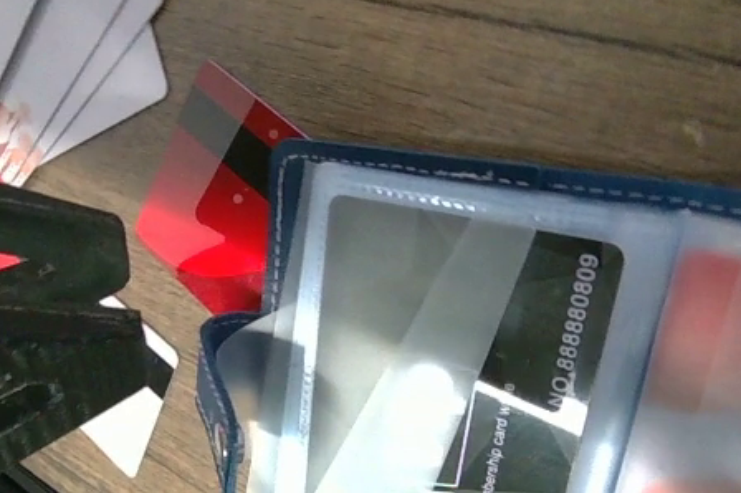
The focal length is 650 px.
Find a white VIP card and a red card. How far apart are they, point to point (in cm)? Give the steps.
White VIP card: at (123, 429), depth ≈ 20.5 cm
Red card: at (204, 217), depth ≈ 16.5 cm
Offset in the image plane ≈ 6.9 cm
Depth offset = 20.5 - 16.5 = 4.0 cm
Total distance = √(offset in the image plane² + depth offset²) = √(6.9² + 4.0²) = 8.0 cm
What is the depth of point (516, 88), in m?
0.12
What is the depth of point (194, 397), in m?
0.18
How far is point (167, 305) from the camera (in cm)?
18.0
